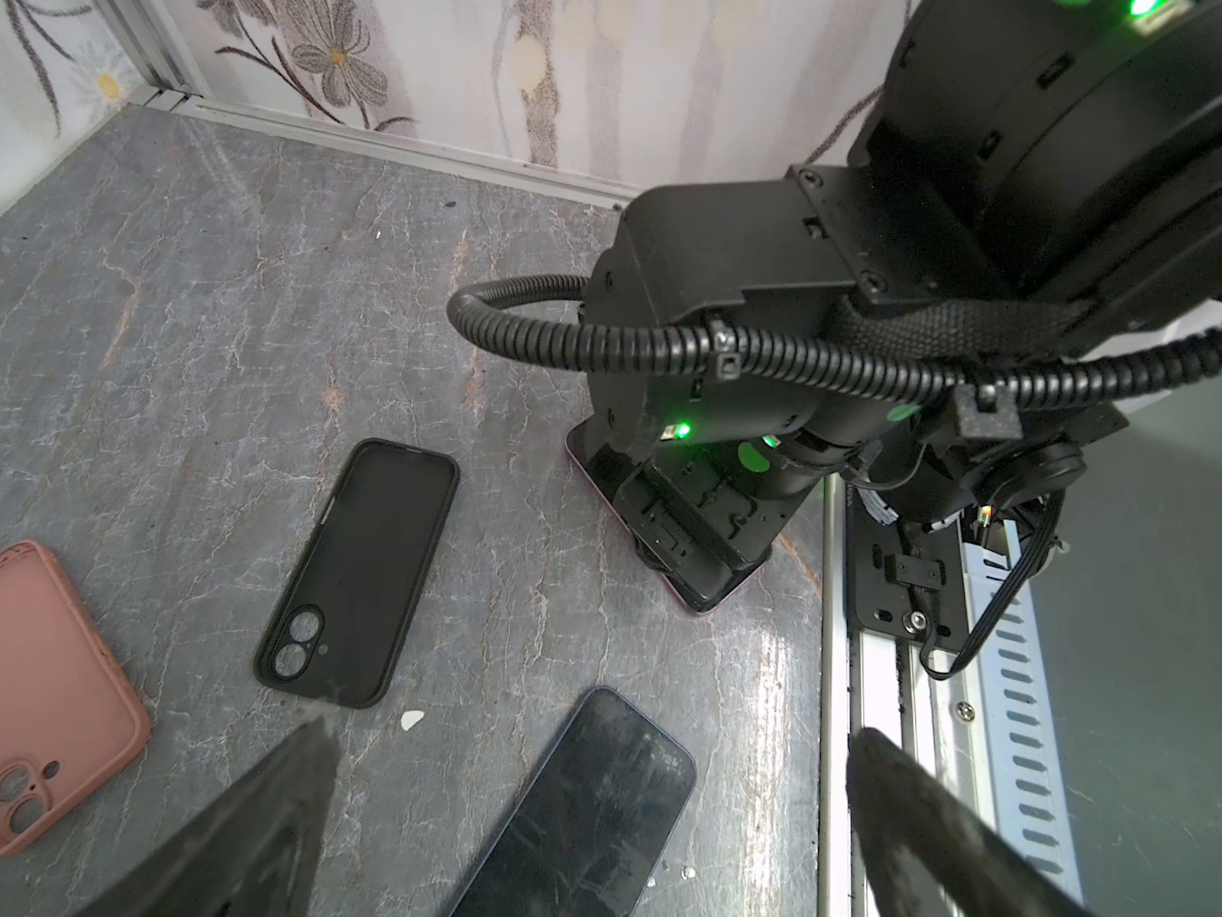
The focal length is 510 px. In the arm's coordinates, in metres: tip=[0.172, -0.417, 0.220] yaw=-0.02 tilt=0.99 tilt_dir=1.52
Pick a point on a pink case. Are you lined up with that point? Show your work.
Pink case: pixel (18, 700)
Spot straight below the gripper: (568, 761)
Offset right in the image ≈ -0.294 m
Offset up in the image ≈ 0.029 m
Image right, in the arm's axes = (cos(yaw), sin(yaw)) = (cos(-0.02), sin(-0.02)) = (1.000, -0.020)
Image up, in the arm's axes = (-sin(yaw), cos(yaw)) = (0.020, 1.000)
Move = offset right · image right + offset up · image up = -0.294 · (1.000, -0.020) + 0.029 · (0.020, 1.000) = (-0.293, 0.035) m
New position = tip + move = (0.172, -0.417) + (-0.293, 0.035) = (-0.121, -0.382) m
Distance to move = √((-0.293)² + 0.035²) = 0.295 m
Lined up (within 0.02 m)? 0.295 ≥ 0.02, so no
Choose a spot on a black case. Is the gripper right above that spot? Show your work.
Black case: pixel (362, 571)
Spot straight below the gripper: (568, 761)
Offset right in the image ≈ -0.128 m
Offset up in the image ≈ 0.096 m
Image right, in the arm's axes = (cos(yaw), sin(yaw)) = (cos(-0.02), sin(-0.02)) = (1.000, -0.020)
Image up, in the arm's axes = (-sin(yaw), cos(yaw)) = (0.020, 1.000)
Move = offset right · image right + offset up · image up = -0.128 · (1.000, -0.020) + 0.096 · (0.020, 1.000) = (-0.126, 0.099) m
New position = tip + move = (0.172, -0.417) + (-0.126, 0.099) = (0.046, -0.318) m
Distance to move = √((-0.126)² + 0.099²) = 0.160 m
Lined up (within 0.02 m)? 0.160 ≥ 0.02, so no
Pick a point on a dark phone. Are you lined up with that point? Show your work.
Dark phone: pixel (595, 811)
Spot straight below the gripper: (568, 761)
Offset right in the image ≈ 0.014 m
Offset up in the image ≈ -0.021 m
Image right, in the arm's axes = (cos(yaw), sin(yaw)) = (cos(-0.02), sin(-0.02)) = (1.000, -0.020)
Image up, in the arm's axes = (-sin(yaw), cos(yaw)) = (0.020, 1.000)
Move = offset right · image right + offset up · image up = 0.014 · (1.000, -0.020) + (-0.021) · (0.020, 1.000) = (0.014, -0.021) m
New position = tip + move = (0.172, -0.417) + (0.014, -0.021) = (0.186, -0.438) m
Distance to move = √(0.014² + (-0.021)²) = 0.025 m
Lined up (within 0.02 m)? 0.025 ≥ 0.02, so no
